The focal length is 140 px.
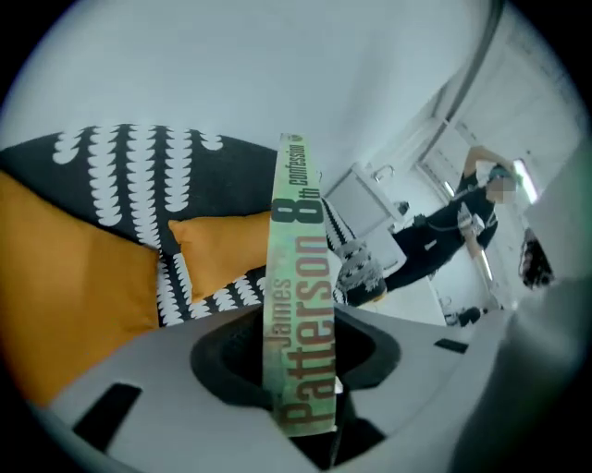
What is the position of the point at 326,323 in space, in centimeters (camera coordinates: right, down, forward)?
(2.0, 5.7, 8.1)

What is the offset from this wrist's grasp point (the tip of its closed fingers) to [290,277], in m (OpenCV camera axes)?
(-0.011, -0.025, -0.016)

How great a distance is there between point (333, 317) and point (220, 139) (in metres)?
0.373

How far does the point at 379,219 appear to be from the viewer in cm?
90.2

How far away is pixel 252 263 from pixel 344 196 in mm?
881

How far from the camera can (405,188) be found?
377.5 centimetres

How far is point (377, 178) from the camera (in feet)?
4.002

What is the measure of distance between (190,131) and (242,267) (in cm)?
34.0

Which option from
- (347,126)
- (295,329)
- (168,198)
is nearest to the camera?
(295,329)

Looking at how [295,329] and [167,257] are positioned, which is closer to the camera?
[295,329]

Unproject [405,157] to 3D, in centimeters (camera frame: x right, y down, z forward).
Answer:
(204.0, -147.4, 198.8)

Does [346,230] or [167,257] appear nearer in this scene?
[167,257]

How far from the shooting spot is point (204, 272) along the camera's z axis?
0.284 metres

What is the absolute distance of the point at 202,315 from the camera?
0.270 meters

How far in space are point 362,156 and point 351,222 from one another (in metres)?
0.492

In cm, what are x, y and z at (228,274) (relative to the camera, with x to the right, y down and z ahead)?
(-17.0, 9.6, 32.3)

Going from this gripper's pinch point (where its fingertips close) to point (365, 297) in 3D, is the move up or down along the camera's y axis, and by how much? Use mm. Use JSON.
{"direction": "down", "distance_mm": 238}

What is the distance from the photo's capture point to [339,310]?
9.1 cm

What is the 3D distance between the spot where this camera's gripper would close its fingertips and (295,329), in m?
0.032

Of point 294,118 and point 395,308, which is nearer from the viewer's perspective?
point 294,118

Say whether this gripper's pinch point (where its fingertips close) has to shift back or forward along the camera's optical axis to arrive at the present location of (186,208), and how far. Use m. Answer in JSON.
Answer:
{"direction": "forward", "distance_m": 0.147}

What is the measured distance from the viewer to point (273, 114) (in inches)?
11.57

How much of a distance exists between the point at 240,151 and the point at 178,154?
147 millimetres

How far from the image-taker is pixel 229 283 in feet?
1.117

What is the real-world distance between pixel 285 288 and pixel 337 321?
42 millimetres

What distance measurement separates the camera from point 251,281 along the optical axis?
1.323 ft

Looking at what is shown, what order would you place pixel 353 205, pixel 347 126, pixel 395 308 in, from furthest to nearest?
pixel 395 308 > pixel 353 205 > pixel 347 126
